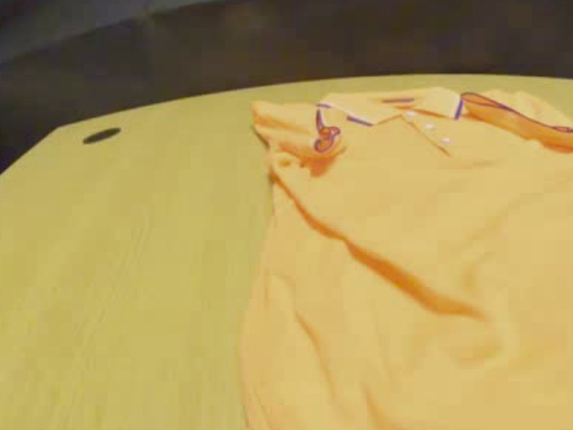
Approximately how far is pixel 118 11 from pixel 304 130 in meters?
0.51

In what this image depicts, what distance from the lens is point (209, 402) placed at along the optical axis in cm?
19.2

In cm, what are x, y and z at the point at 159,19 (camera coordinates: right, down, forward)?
(-22.7, -38.8, 73.1)

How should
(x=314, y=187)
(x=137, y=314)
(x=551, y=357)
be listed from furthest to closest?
(x=314, y=187) > (x=137, y=314) > (x=551, y=357)

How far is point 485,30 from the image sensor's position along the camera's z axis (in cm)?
71.2

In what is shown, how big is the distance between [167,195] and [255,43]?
0.46 meters

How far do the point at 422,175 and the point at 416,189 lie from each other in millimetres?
29

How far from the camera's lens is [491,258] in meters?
0.25

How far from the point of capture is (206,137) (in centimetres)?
54.9

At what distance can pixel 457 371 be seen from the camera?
0.596 ft

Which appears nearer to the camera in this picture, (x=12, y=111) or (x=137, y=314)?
(x=137, y=314)

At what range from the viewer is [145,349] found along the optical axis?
23.1 centimetres

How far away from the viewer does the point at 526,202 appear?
0.31 meters

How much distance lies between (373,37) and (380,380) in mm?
700

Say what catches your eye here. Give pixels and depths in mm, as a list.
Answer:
- wooden table (44, 357): 236 mm
- orange polo shirt (514, 345): 189 mm

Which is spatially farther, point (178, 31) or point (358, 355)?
point (178, 31)

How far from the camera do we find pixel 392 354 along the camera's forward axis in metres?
0.20

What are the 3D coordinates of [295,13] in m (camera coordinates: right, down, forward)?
(0.000, -0.384, 0.723)
